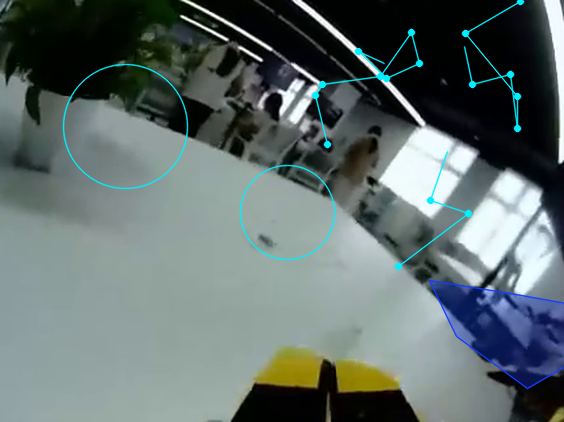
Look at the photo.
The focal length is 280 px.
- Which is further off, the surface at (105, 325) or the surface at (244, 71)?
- The surface at (244, 71) is further.
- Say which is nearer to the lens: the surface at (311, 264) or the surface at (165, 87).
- The surface at (311, 264) is in front.
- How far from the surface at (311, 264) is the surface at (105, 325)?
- Around 445 millimeters, point to point.
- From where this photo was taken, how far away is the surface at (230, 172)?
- 843 millimeters or so.
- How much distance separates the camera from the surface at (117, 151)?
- Estimated at 526 millimeters.
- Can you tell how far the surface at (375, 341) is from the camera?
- Approximately 434 millimeters.
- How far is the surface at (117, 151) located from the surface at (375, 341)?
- About 645 millimeters.
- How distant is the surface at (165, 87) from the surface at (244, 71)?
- About 895 millimeters, straight-line.
